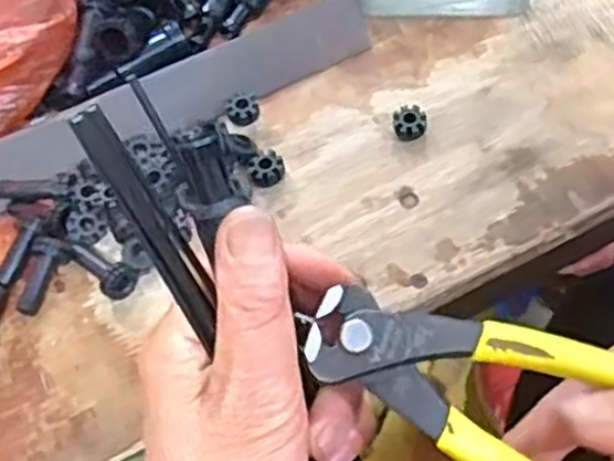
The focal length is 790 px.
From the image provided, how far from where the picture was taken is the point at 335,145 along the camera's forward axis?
1.475 feet

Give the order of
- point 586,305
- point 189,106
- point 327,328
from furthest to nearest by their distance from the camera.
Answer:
point 586,305
point 189,106
point 327,328

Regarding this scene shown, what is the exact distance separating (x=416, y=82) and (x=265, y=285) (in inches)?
10.71

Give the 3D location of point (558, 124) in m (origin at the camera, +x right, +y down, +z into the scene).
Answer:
(0.146, -0.061, 0.445)

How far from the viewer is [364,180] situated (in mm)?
436

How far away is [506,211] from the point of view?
41.5 cm

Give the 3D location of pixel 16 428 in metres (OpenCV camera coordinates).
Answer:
(-0.133, 0.091, 0.379)

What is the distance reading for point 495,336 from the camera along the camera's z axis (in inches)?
9.66

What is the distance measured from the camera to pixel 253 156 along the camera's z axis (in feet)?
1.432

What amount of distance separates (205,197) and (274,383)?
0.209 metres

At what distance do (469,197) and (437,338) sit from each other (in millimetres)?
189

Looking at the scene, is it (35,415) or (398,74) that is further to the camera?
(398,74)

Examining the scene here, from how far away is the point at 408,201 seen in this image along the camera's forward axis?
42.7cm

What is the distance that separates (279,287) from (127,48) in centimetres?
27.9

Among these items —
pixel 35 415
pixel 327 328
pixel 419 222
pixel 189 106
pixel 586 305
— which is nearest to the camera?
pixel 327 328

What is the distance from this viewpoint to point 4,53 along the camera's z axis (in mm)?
424

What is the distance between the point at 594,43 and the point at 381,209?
180 millimetres

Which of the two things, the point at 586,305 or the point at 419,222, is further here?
the point at 586,305

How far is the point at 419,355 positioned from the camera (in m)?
0.246

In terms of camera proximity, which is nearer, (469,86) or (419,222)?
(419,222)

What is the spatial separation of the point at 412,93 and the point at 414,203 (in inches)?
2.99

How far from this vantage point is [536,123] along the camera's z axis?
0.446 meters

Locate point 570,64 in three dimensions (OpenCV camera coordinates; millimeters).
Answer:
(162, -102, 470)
